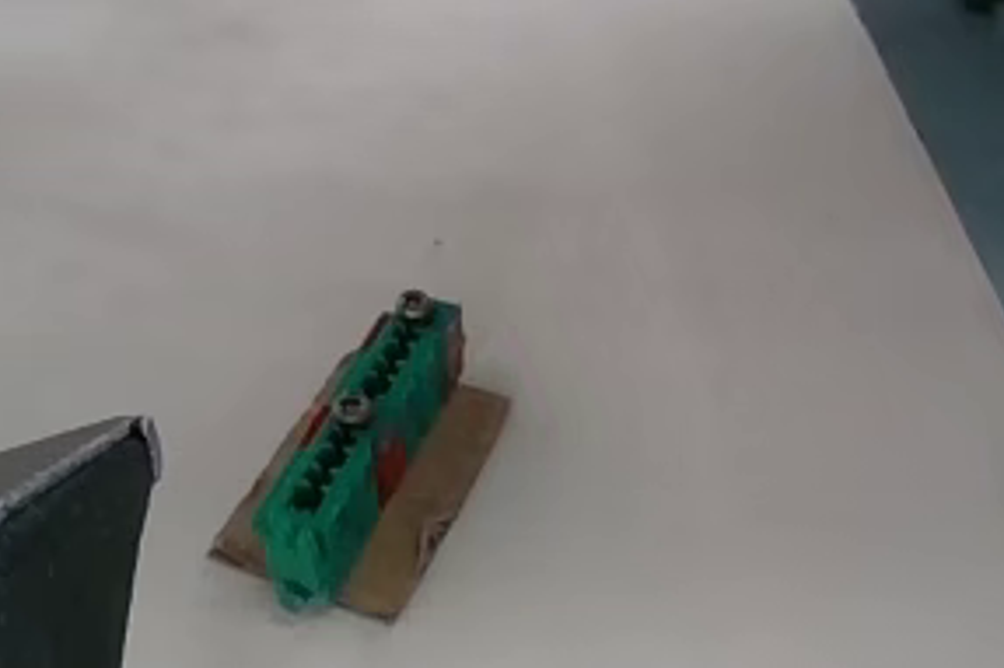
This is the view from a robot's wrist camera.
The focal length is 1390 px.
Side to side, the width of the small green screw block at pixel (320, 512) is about 1.5 cm.
